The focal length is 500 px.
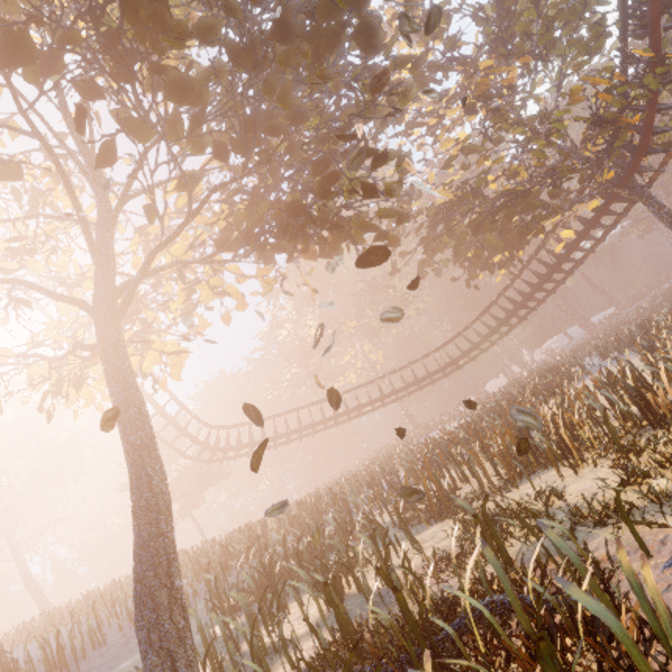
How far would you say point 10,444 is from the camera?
40.1 metres

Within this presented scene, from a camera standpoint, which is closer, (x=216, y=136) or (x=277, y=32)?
(x=277, y=32)

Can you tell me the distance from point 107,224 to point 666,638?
790 cm

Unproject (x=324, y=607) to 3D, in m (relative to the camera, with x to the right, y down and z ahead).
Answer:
(-0.26, 4.73, 8.72)

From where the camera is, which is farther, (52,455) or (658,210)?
(52,455)

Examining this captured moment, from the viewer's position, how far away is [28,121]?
5863 mm

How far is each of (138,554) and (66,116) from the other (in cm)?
794

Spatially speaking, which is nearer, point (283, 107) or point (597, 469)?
point (283, 107)

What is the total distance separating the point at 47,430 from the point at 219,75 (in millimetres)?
44940

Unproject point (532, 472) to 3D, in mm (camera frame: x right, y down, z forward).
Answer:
(4286, 3059, 11724)

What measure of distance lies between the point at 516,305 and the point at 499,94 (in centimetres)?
1436

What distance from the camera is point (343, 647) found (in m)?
5.55

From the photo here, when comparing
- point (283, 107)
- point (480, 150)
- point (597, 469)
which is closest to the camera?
point (283, 107)

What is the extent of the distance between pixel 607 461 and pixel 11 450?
44.1 meters

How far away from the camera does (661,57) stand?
17669 mm

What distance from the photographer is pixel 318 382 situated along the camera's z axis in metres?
5.86

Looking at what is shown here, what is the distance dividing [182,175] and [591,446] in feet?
33.7

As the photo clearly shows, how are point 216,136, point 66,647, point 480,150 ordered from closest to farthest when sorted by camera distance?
point 216,136
point 66,647
point 480,150

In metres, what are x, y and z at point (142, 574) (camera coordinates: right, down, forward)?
(-2.15, 2.63, 5.29)

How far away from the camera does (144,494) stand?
573 centimetres

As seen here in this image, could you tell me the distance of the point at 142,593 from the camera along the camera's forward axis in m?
5.25

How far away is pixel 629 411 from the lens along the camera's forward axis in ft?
39.0

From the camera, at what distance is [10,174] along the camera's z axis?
20.5 feet
